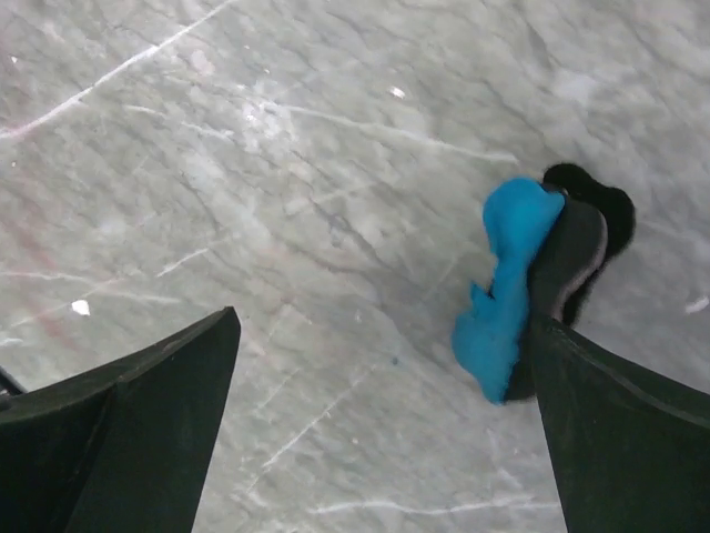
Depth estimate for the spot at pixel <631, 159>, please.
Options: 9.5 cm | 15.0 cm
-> 15.0 cm
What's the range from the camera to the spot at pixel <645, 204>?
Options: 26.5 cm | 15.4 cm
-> 15.4 cm
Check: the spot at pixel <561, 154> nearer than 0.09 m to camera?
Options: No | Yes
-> No
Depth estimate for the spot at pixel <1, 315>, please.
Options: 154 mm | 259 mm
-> 259 mm
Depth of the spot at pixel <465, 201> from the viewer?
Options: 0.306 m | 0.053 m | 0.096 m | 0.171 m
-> 0.171 m
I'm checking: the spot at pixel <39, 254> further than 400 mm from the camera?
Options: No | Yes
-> No
